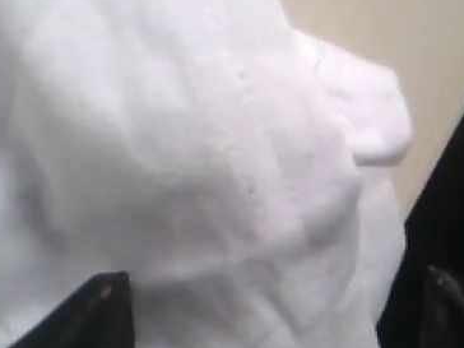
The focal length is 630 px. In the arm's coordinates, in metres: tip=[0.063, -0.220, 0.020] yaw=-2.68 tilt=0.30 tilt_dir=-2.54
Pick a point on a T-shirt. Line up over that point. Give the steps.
T-shirt: pixel (123, 128)
Where the gripper would land: (248, 260)
Error right in the image ≈ -0.025 m
Error up in the image ≈ 0.033 m
Image right, in the arm's axes = (cos(yaw), sin(yaw)) = (cos(-2.68), sin(-2.68)) = (-0.895, -0.445)
Image up, in the arm's axes = (-sin(yaw), cos(yaw)) = (0.445, -0.895)
Move = error right * image right + error up * image up = -0.025 * (-0.895, -0.445) + 0.033 * (0.445, -0.895) = (0.037, -0.018) m
New position = tip + move = (0.063, -0.220) + (0.037, -0.018) = (0.100, -0.238) m
Length of the move = sqrt(0.037^2 + (-0.018)^2) = 0.041 m
Lined up to begin with (within 0.02 m)? 0.041 >= 0.02, so no
